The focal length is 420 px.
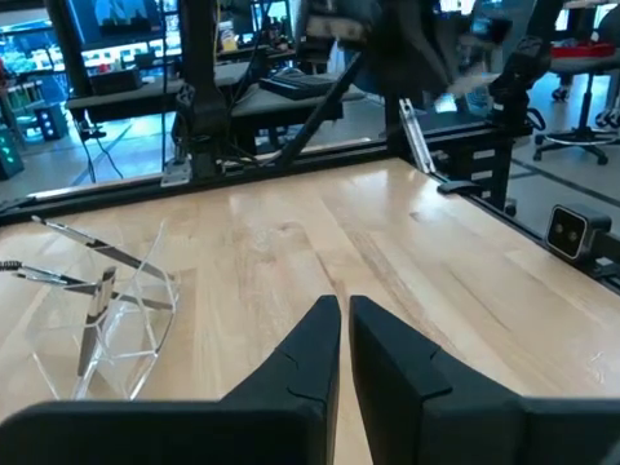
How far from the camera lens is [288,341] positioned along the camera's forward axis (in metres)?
0.08

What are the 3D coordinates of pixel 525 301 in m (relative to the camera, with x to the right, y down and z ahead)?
(0.199, 0.064, 0.390)

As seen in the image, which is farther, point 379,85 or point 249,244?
point 249,244

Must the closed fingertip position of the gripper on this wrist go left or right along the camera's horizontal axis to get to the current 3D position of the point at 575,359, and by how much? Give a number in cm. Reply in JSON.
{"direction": "right", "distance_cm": 19.5}

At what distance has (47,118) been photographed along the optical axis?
14.737 ft

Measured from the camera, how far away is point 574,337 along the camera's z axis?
34.1cm

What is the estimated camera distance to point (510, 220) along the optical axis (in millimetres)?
538

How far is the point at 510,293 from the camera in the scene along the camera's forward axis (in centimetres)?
40.2

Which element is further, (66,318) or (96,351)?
(66,318)

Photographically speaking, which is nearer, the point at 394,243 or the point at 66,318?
the point at 66,318

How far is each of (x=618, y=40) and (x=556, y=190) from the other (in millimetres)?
1255

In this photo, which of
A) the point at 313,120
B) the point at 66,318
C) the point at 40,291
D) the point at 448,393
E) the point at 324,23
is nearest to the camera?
the point at 448,393

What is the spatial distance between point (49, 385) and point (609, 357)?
0.46m

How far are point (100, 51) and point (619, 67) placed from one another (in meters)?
3.54

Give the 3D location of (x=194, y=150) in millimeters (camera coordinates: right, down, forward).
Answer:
(-208, -147, 748)

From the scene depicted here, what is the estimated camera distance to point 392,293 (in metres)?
0.42

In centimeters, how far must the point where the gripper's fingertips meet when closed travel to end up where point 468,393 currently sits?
5.3

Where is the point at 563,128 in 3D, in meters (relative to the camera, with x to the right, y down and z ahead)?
(2.152, -0.883, 3.590)

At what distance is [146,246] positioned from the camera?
58.6cm

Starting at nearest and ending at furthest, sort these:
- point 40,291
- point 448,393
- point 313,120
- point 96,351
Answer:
1. point 448,393
2. point 96,351
3. point 40,291
4. point 313,120

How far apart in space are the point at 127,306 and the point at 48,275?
0.363 ft

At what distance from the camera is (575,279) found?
41.1 cm

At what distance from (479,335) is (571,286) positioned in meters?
0.12

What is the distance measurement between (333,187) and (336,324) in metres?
0.63

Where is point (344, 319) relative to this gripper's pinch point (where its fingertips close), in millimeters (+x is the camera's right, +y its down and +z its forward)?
(24, 60, 276)

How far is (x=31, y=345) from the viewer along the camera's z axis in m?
0.41

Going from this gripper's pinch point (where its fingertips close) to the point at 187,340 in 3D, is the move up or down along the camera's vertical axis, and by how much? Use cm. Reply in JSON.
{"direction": "down", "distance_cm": 8.1}
